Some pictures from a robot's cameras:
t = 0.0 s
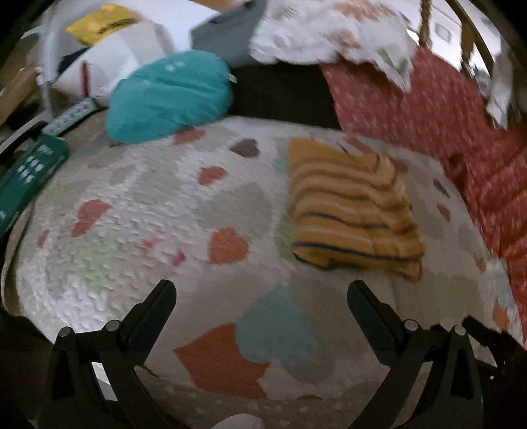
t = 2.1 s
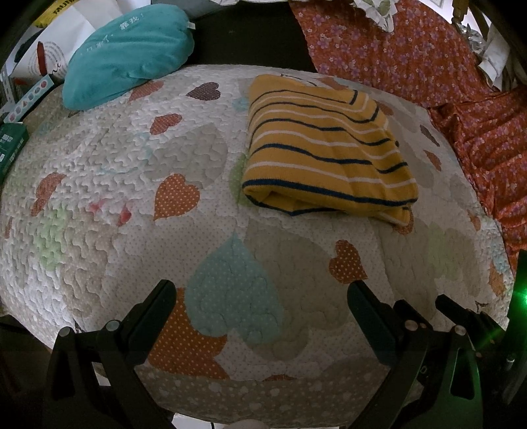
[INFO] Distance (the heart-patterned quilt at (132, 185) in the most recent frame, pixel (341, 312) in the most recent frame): 274 millimetres
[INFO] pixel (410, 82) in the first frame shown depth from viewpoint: 329 millimetres
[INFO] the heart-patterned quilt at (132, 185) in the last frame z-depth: 215 millimetres
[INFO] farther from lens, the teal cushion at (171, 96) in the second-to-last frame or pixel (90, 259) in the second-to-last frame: the teal cushion at (171, 96) in the second-to-last frame
